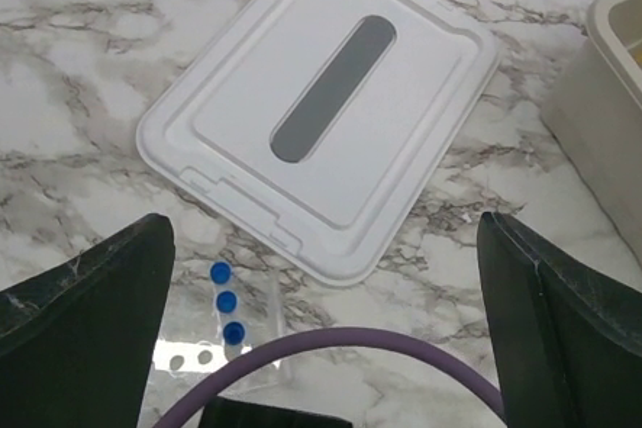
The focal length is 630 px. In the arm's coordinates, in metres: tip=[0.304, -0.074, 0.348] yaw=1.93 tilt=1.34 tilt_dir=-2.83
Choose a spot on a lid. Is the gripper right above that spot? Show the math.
Lid: at (300, 126)
Where the gripper would land: (250, 381)
Offset right in the picture ≈ 0.026 m
Offset up in the picture ≈ 0.194 m
Picture right, in the arm's axes = (cos(yaw), sin(yaw)) = (cos(1.93), sin(1.93)) = (-0.352, 0.936)
Picture up, in the arm's axes = (-sin(yaw), cos(yaw)) = (-0.936, -0.352)
Move = offset right · picture right + offset up · picture up = 0.026 · (-0.352, 0.936) + 0.194 · (-0.936, -0.352) = (-0.191, -0.044) m
Goal = tip + move = (0.304, -0.074) + (-0.191, -0.044) = (0.113, -0.118) m
Length of the move = √((-0.191)² + (-0.044)²) = 0.196 m
Lined up (within 0.02 m)? 0.196 ≥ 0.02, so no
